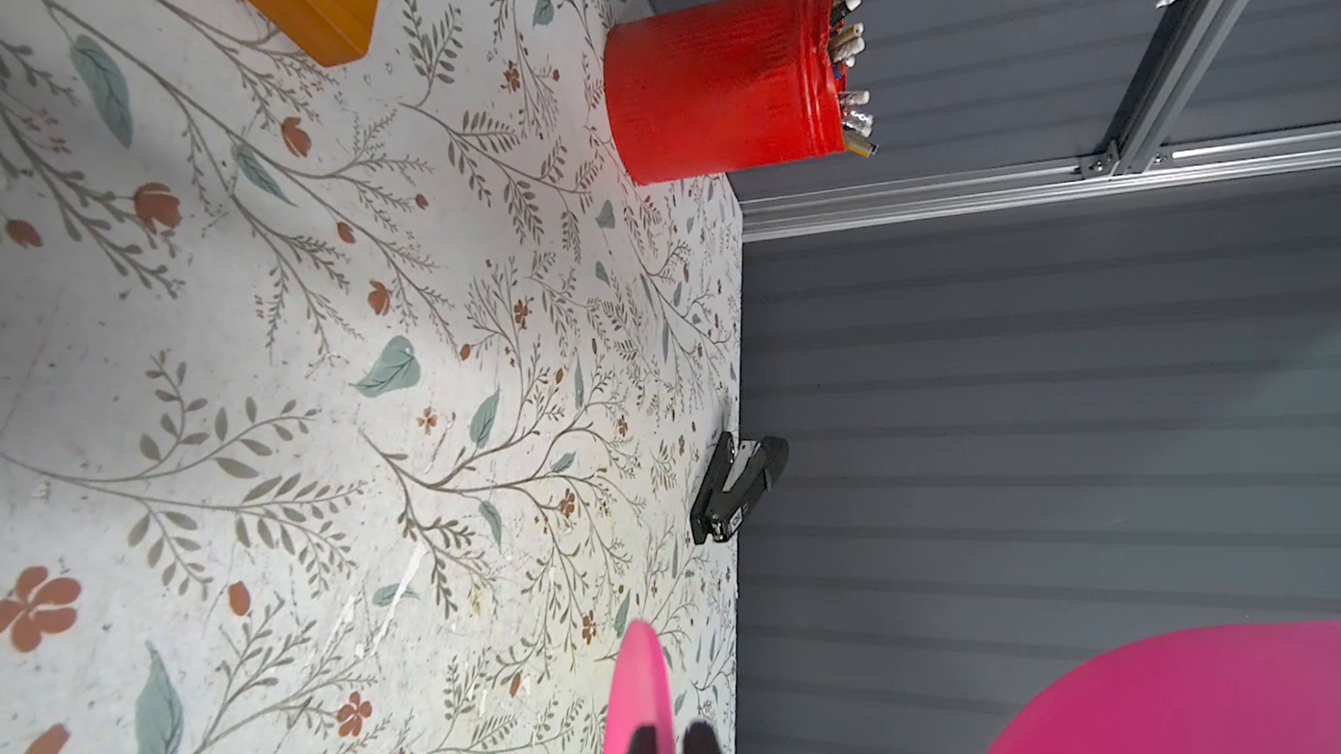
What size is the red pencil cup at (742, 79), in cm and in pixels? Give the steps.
Actual size ≈ 14.7 cm
Opposite edges: (608, 101), (830, 65)
Size in the image = √((830 - 608)² + (101 - 65)²) = 225 px
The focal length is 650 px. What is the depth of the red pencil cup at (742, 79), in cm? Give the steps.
Distance = focal length × actual size / size in the image = 650 × 14.7 / 225 = 42.5 cm
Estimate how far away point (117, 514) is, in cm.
15.7
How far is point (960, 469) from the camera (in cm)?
75.8
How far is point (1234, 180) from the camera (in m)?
0.728
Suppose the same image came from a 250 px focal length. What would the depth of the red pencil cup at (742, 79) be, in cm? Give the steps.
Distance = focal length × actual size / size in the image = 250 × 14.7 / 225 = 16.3 cm
